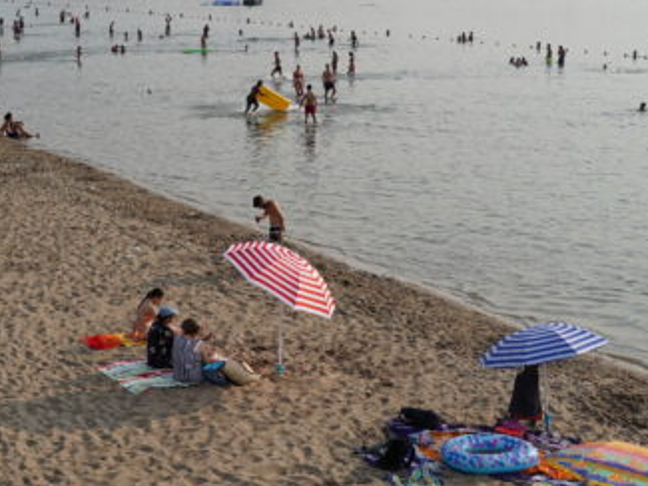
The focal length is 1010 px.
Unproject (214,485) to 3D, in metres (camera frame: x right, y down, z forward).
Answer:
(-1.09, 2.40, 9.78)

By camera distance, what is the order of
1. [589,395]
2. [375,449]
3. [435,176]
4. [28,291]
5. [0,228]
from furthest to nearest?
[435,176] → [0,228] → [28,291] → [589,395] → [375,449]

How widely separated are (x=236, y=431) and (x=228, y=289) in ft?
19.2

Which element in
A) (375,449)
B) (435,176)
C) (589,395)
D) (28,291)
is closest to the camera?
(375,449)

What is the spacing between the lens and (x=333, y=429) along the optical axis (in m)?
11.3

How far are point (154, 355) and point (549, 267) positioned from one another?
1094 cm

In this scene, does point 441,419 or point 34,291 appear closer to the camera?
point 441,419

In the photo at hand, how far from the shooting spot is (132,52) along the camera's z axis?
7157 centimetres

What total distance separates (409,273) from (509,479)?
1024 cm

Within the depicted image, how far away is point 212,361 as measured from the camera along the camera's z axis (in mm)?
12452

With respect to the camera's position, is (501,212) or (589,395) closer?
(589,395)

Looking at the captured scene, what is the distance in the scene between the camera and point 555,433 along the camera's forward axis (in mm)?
11526

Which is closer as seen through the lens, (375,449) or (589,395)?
(375,449)

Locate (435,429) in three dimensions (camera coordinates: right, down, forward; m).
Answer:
(1.25, 2.09, 11.16)

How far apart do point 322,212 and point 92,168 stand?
26.0ft

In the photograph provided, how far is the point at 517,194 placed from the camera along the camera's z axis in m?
28.3

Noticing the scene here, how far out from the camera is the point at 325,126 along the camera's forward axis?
131 feet

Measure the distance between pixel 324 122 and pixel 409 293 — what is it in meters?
23.4

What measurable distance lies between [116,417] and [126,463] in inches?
47.1

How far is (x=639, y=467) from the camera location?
815 centimetres

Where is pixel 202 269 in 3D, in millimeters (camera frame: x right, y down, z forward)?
(-2155, 486, 17863)

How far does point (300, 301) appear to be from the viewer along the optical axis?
37.5 ft

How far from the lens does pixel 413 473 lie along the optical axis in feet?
33.3
